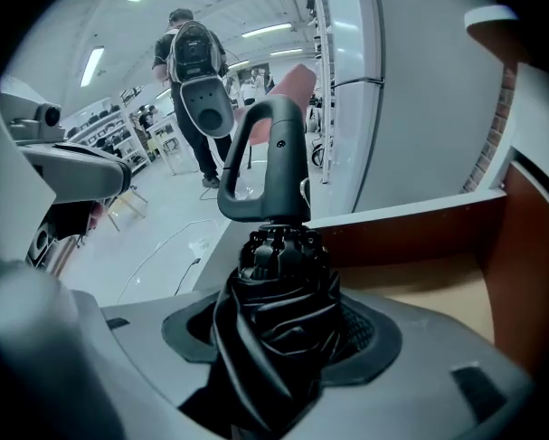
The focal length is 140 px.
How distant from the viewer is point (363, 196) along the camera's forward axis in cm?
44.7

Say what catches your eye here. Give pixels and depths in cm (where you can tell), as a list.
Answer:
- person [207, 157]: 114.5 cm
- drawer [430, 272]
- umbrella [275, 325]

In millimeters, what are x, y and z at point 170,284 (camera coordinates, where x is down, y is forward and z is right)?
(384, 654, -617)

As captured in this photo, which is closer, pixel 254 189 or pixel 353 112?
pixel 353 112

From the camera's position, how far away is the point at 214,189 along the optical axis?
4.026 feet

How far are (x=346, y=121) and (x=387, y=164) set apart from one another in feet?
0.72

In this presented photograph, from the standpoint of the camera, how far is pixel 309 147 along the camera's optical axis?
1.61 meters

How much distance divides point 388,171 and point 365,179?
8.0 centimetres

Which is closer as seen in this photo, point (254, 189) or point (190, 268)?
point (190, 268)

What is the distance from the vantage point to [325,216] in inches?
31.76

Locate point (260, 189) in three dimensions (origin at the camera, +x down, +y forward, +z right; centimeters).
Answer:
(-25.8, 113.9, -12.4)

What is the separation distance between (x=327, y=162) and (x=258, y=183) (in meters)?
0.62

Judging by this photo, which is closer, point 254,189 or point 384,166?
point 384,166

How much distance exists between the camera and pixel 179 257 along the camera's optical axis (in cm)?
77.5

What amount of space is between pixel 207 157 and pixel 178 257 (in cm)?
90.9

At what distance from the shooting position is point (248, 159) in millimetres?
1550

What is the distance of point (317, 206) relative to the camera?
0.88 metres

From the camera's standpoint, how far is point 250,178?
4.174 feet
